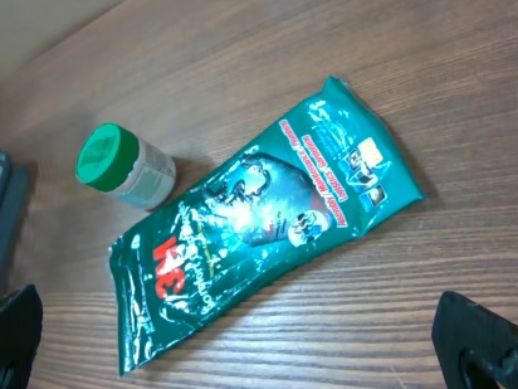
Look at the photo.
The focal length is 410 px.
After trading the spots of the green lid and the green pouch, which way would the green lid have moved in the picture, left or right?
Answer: right
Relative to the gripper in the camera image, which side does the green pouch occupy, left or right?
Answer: right
